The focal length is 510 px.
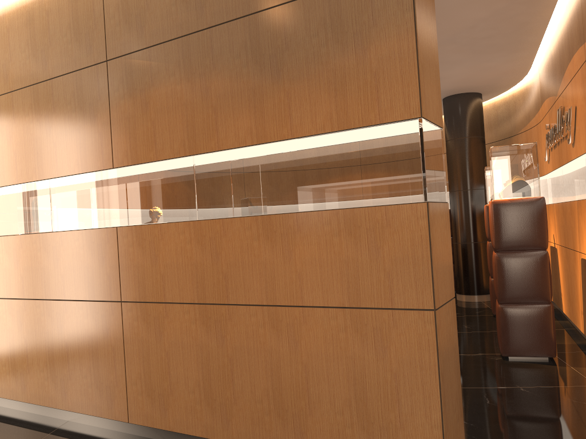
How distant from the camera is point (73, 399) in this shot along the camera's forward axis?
3.76 m

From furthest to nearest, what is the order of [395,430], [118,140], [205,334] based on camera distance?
[118,140]
[205,334]
[395,430]

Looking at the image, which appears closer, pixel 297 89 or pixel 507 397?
pixel 297 89

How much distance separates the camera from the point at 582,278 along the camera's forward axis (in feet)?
16.4

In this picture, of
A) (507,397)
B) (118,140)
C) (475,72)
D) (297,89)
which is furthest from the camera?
(475,72)

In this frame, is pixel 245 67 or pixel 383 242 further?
pixel 245 67

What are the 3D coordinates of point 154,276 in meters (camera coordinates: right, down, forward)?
(-0.90, 0.38, 3.32)

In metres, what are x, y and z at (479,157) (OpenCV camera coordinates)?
(2.96, -0.98, 8.03)

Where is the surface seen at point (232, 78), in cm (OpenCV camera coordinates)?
(-35, -83, 297)

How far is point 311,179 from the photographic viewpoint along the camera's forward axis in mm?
2726

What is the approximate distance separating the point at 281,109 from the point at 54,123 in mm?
1997

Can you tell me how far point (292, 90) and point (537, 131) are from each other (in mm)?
5713

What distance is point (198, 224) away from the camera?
3122 mm

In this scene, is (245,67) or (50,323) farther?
(50,323)

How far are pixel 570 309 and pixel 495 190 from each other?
2025mm

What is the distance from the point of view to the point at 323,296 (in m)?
2.70

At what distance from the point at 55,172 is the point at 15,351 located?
5.03 ft

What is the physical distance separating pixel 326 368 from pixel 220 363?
0.72 meters

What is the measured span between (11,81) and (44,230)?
1245 mm

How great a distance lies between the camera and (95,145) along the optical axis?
3577 mm

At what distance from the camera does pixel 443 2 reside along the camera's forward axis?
181 inches

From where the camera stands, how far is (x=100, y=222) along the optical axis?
3.58 m

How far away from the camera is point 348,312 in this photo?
263 centimetres
